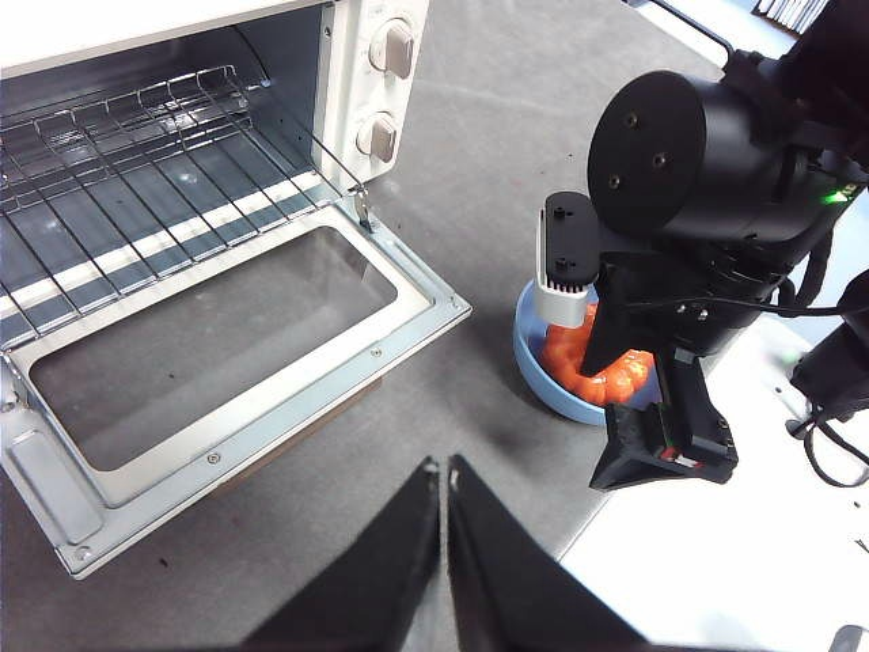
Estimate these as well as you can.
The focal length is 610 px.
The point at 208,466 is four centimetres above the table.
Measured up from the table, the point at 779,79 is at twenty-eight centimetres.
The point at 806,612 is zero centimetres above the table.
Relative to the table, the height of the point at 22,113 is four centimetres.
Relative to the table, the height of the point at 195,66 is five centimetres.
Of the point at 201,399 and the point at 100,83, the point at 100,83 is higher.
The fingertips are twenty-seven centimetres off the table.
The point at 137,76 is five centimetres above the table.
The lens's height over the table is thirty-nine centimetres.
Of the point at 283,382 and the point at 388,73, the point at 388,73 is higher.
